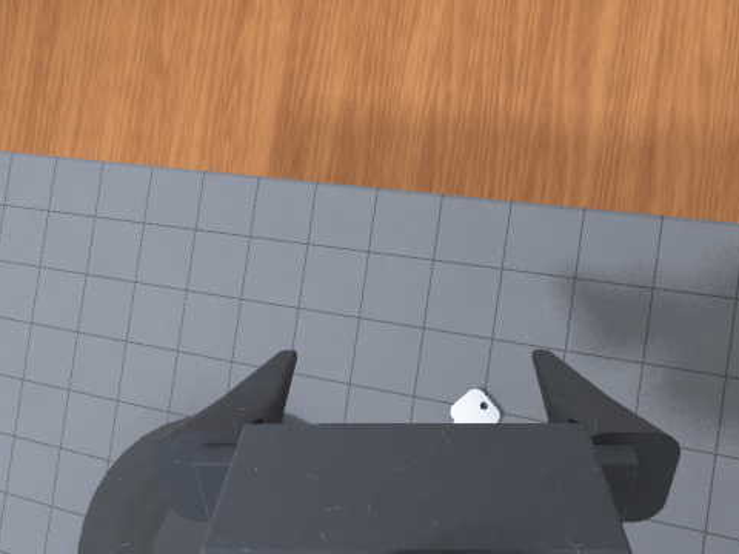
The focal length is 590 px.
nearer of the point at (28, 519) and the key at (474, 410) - the key at (474, 410)
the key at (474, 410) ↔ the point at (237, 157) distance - 104.7 centimeters
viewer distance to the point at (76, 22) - 138.6 centimeters
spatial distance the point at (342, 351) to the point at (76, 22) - 139.4 centimeters
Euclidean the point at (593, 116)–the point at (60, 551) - 98.1 centimeters
